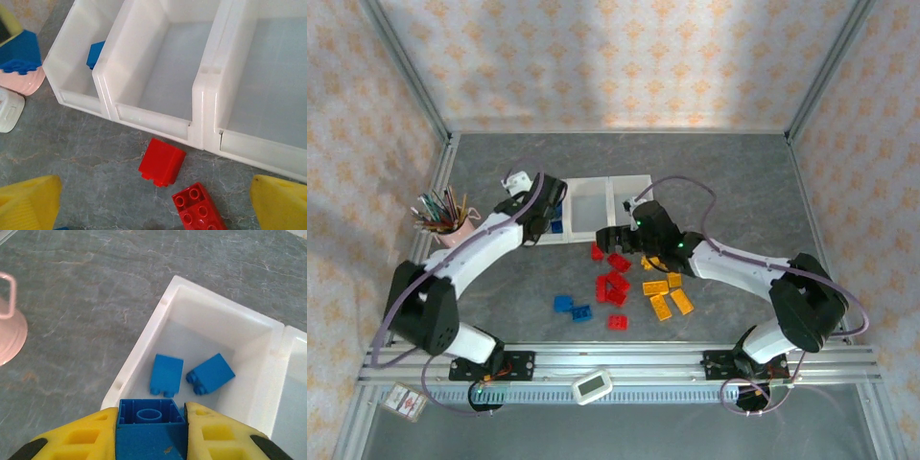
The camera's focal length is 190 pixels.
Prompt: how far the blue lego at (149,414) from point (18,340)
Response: About 0.213 m

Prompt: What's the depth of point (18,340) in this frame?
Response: About 0.228 m

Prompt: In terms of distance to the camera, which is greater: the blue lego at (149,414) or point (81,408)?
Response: Point (81,408)

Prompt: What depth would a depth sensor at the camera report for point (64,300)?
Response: About 0.263 m

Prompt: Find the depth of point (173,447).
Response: About 0.073 m

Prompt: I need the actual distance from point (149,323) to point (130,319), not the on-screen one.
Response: About 0.092 m

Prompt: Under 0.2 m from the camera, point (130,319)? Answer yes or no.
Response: No

